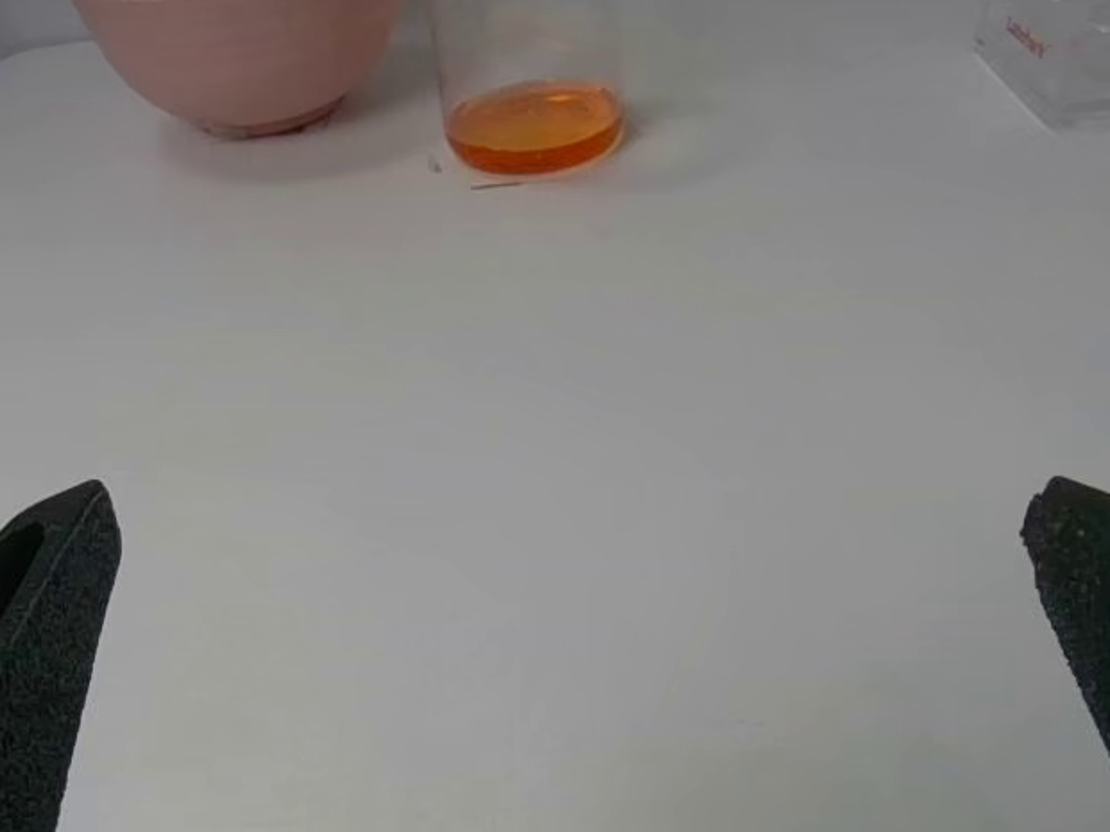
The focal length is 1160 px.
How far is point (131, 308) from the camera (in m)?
0.425
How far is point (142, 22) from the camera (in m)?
0.461
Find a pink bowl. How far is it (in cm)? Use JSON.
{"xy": [249, 56], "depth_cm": 46.9}
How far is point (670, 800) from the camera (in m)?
0.252
